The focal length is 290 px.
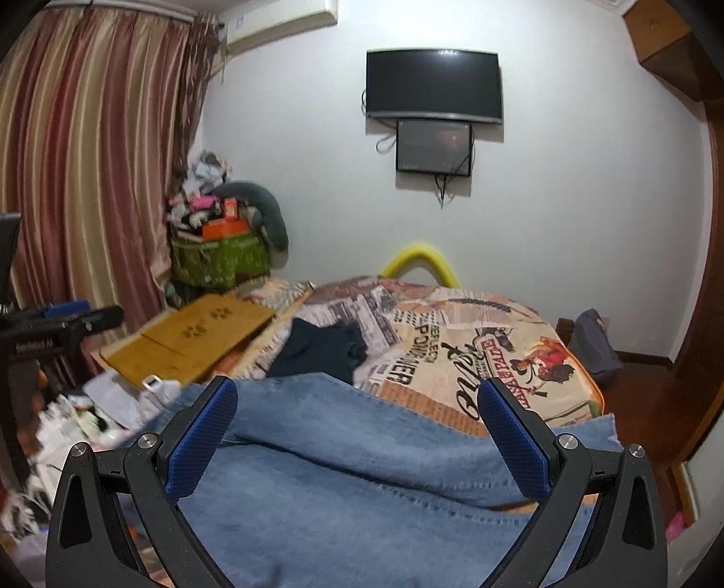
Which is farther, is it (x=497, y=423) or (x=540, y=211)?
(x=540, y=211)

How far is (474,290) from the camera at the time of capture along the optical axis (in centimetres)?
159.0

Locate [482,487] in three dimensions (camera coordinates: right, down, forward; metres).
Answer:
(0.150, 0.237, 0.270)

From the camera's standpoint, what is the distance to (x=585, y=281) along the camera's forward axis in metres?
1.334

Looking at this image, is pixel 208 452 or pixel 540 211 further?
pixel 540 211

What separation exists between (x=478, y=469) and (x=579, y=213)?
1.578 meters

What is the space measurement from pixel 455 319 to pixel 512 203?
39.23 inches

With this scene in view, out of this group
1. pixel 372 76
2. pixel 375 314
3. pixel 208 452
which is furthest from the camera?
pixel 372 76

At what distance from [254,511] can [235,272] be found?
5.059 feet

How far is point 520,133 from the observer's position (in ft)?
3.903

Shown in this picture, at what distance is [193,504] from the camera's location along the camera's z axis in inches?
7.42

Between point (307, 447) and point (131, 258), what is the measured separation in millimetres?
1675

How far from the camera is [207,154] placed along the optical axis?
169.9cm

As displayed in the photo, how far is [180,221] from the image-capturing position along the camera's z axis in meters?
1.484

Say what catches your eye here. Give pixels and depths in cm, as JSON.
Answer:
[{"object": "bed", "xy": [541, 365], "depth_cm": 55.3}, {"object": "dark garment", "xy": [318, 349], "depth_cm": 65.8}]

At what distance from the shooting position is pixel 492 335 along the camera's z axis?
684mm

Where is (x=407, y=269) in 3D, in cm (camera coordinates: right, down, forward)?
(26.3, -14.1, 165.5)

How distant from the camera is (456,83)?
114.0 cm
